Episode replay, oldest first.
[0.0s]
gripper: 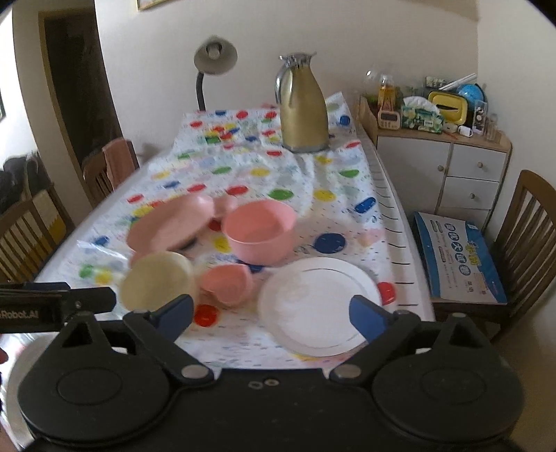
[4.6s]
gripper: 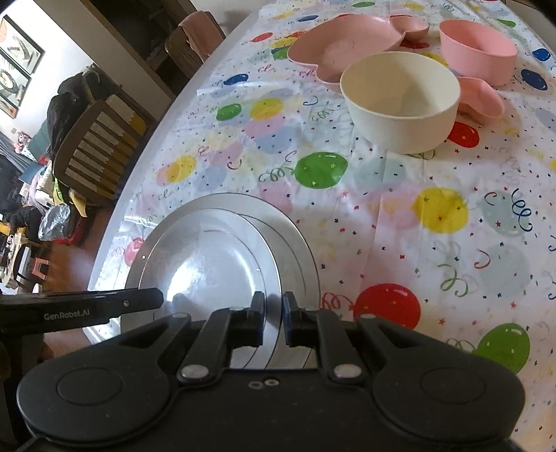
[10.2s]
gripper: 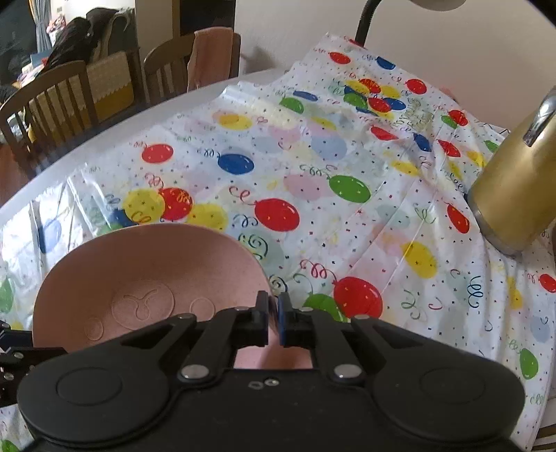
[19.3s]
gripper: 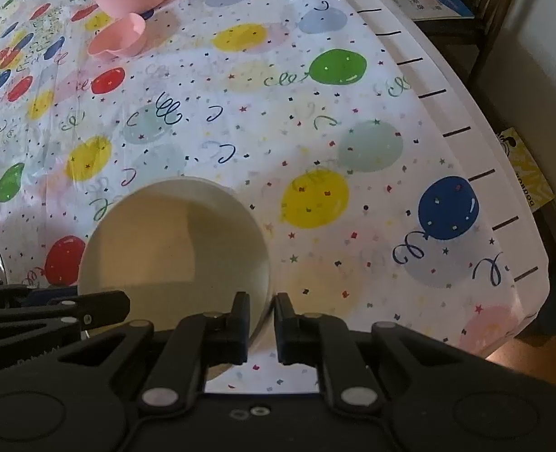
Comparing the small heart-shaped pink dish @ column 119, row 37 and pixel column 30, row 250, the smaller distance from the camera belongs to pixel column 30, row 250.
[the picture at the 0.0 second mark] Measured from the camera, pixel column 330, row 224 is 45.0 centimeters away.
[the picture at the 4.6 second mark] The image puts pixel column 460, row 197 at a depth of 17.3 centimeters.
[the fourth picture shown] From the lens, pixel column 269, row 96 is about 25.2 centimeters away.
